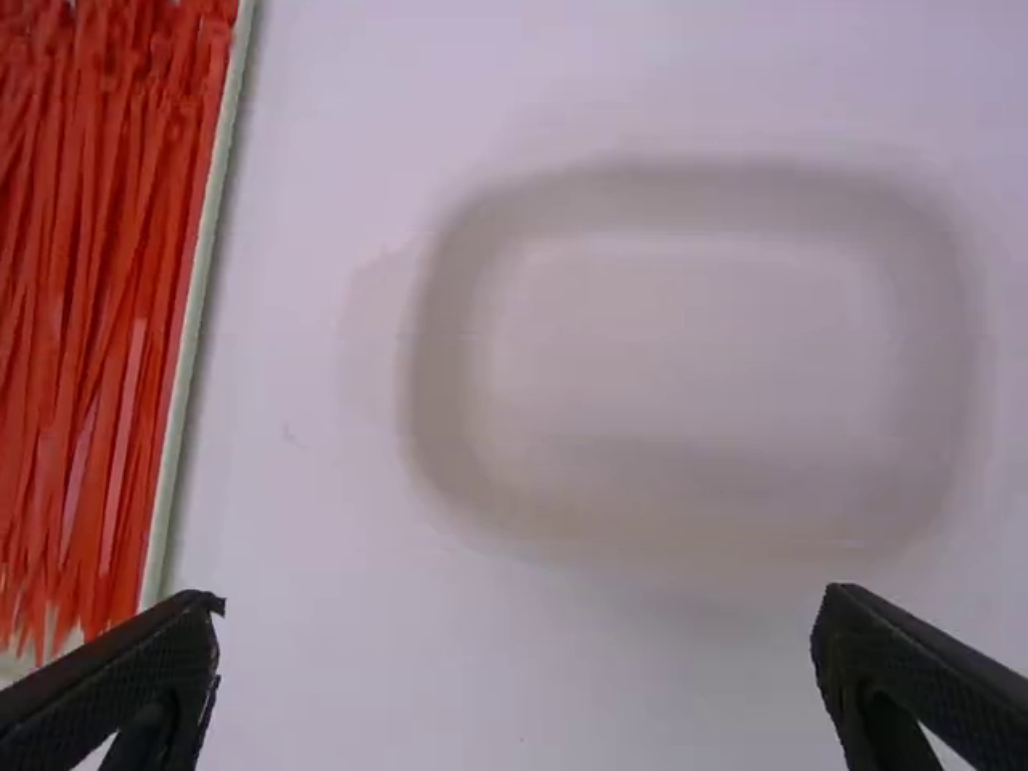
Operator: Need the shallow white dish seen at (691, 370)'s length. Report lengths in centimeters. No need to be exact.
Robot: 21 cm
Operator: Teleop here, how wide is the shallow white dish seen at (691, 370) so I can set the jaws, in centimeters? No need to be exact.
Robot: 15 cm
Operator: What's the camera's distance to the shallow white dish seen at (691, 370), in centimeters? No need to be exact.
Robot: 24 cm
